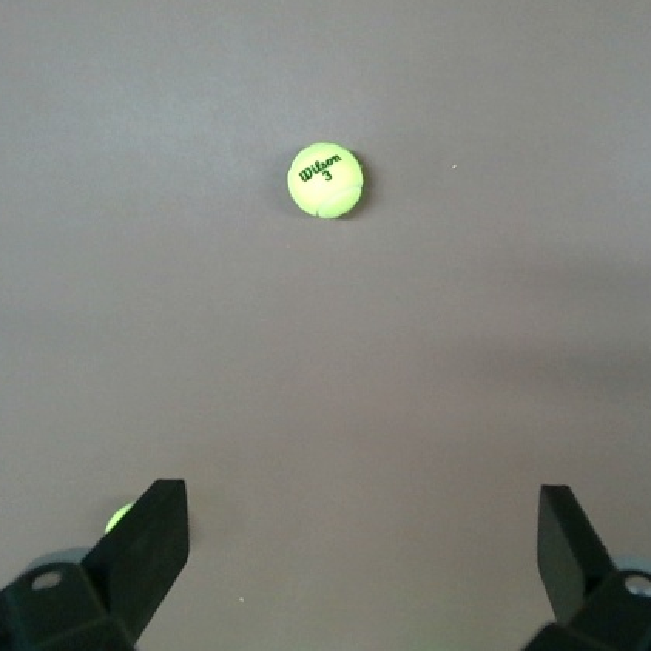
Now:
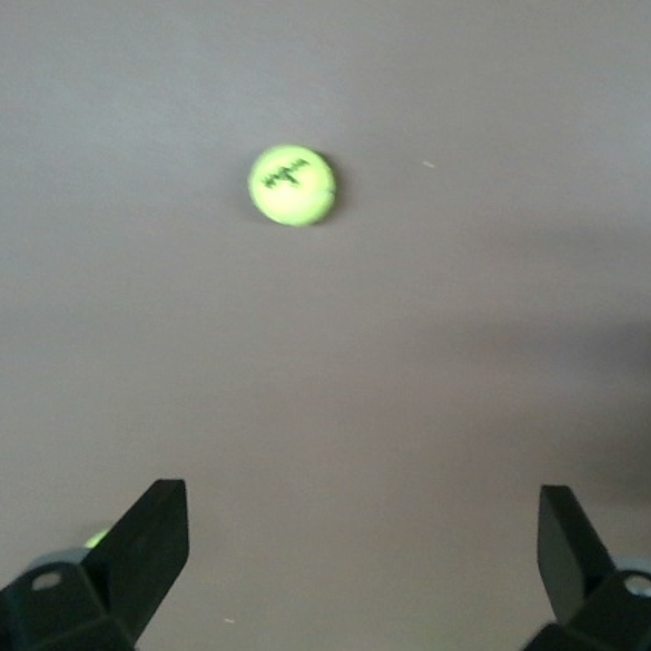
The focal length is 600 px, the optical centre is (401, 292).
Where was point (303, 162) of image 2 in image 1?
[337, 158]
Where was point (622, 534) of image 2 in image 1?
[626, 532]
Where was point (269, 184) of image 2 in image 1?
[305, 177]
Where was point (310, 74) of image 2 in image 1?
[347, 78]
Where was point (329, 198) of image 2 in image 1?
[359, 193]
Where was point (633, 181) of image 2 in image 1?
[647, 189]
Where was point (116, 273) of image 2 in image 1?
[154, 258]
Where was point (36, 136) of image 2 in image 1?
[88, 126]
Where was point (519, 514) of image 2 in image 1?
[526, 507]
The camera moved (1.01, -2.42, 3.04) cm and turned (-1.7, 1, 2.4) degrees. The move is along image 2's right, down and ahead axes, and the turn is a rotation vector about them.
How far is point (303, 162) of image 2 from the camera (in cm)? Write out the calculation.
Match in image 1: (337, 158)
Lens distortion: small
Without the rotation = (337, 158) rotated by (1.7, -1, -2.4) degrees = (320, 142)
Disparity in y = 142 - 162 = -20 px
Pixels from centre = 142 - 292 = -150 px
Depth = (focal length * move down - pixels from centre * move ahead) / disparity = (600 * (-2.42) - (-150) * 3.04) / (-20) = (-1452 - (-456)) / (-20) = -996 / (-20) = 49.8 cm
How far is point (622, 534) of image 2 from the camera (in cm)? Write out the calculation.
Match in image 1: (626, 532)
Lens distortion: small
Without the rotation = (626, 532) rotated by (1.7, -1, -2.4) degrees = (621, 501)
Disparity in y = 501 - 534 = -33 px
Pixels from centre = 501 - 292 = 209 px
Depth = (focal length * move down - pixels from centre * move ahead) / disparity = (600 * (-2.42) - 209 * 3.04) / (-33) = (-1452 - 635.36) / (-33) = -2087.36 / (-33) = 63.3 cm
